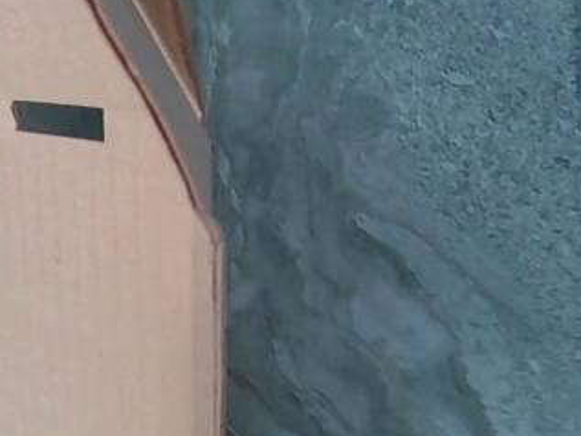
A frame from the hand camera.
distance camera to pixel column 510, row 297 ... 7 in.
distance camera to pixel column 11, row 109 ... 4 in.
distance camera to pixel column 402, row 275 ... 7 in.
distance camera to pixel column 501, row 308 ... 7 in.
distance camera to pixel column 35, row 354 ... 5 in.
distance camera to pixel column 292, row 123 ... 7 in.
